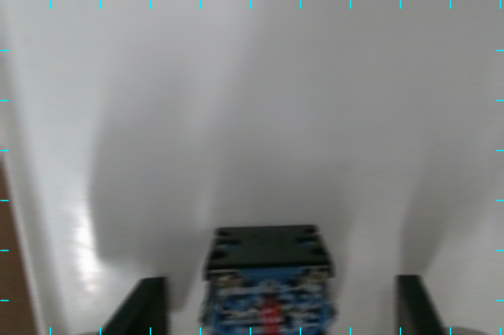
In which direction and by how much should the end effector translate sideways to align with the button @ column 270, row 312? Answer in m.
0.001m to the left
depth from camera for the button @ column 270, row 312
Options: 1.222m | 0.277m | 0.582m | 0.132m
0.132m
